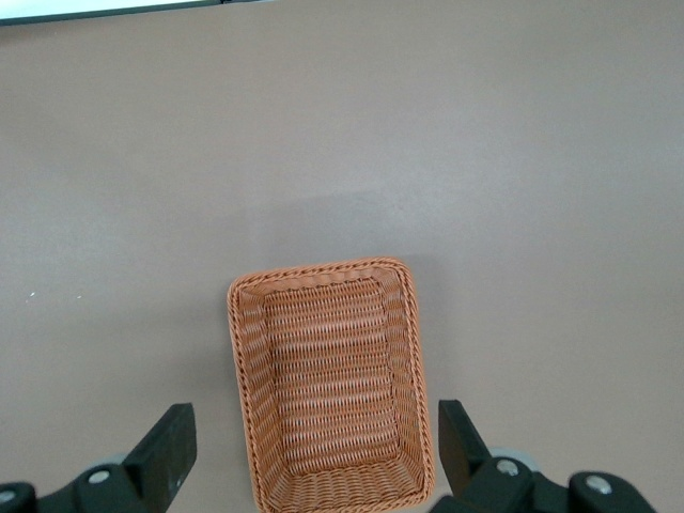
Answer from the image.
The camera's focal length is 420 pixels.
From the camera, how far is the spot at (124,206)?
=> Roughly 23.3 inches
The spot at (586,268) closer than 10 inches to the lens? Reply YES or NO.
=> NO
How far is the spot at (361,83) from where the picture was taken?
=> Roughly 23.0 inches
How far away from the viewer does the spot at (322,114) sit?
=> Roughly 23.1 inches
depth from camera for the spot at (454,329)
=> Roughly 23.7 inches
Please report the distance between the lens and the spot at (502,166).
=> Roughly 23.2 inches
